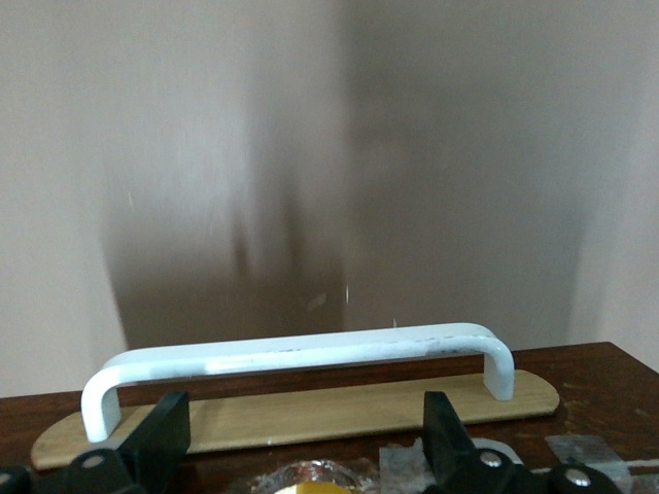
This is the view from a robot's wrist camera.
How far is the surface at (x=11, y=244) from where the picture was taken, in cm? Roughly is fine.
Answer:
28
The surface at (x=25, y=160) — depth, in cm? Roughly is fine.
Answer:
26
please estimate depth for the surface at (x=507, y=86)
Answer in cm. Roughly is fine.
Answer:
27
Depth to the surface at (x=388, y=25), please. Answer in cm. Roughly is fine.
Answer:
25
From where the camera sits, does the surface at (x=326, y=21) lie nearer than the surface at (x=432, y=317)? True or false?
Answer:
true
